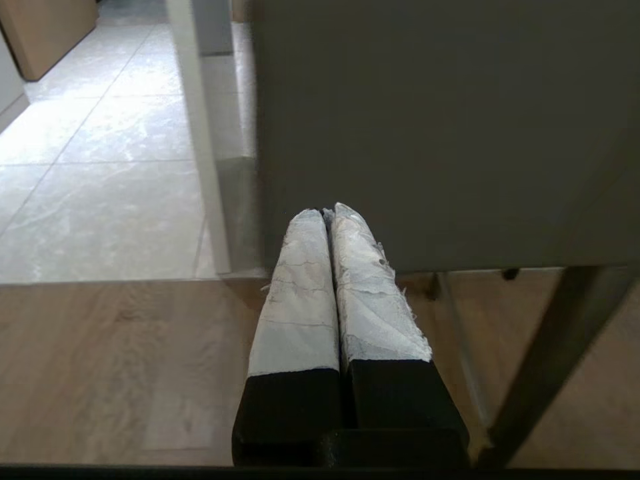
From where the picture was taken, the spot at (40, 251) is about 1.135 metres away.
The spot at (290, 195) is at a depth of 0.334 metres.
Along the camera's viewing axis, the spot at (129, 72) is 2.141 metres out.
The z-distance from the camera to the spot at (377, 216) is 0.357 metres.
The spot at (129, 72) lies at a distance from the spot at (45, 190) of about 1.055 metres.
Looking through the camera, the spot at (45, 190) is about 1.353 metres away.
When the spot at (517, 425) and the spot at (58, 53) are compared by distance to the camera, the closer is the spot at (517, 425).
